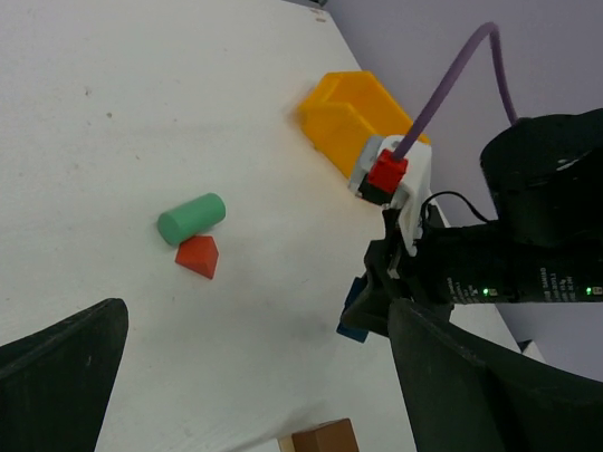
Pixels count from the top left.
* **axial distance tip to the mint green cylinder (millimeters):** 199
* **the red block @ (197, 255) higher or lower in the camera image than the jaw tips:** higher
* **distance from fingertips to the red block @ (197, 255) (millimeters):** 248
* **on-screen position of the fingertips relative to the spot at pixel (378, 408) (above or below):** above
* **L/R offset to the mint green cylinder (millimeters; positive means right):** -64
